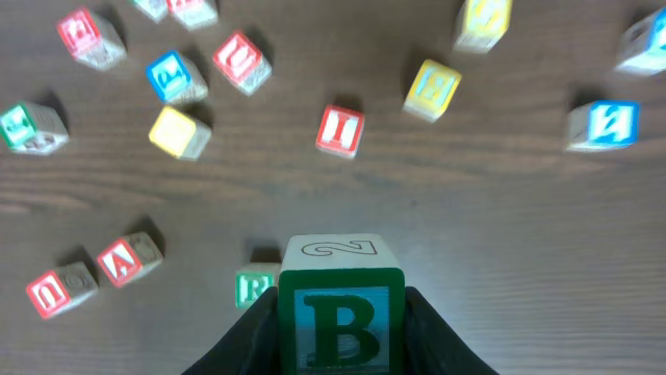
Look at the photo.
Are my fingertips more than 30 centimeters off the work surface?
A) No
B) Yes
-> A)
